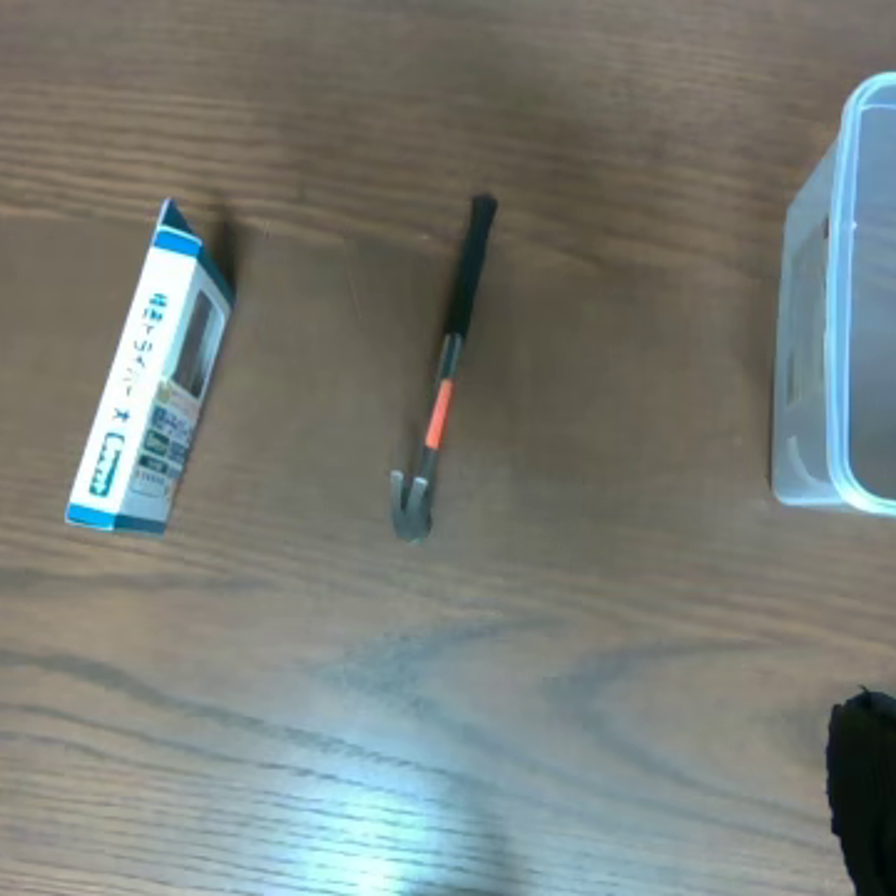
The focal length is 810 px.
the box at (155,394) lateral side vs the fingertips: Left
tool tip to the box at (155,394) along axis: 25.2 cm
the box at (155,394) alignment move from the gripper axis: Left by 11.8 cm; down by 6.0 cm
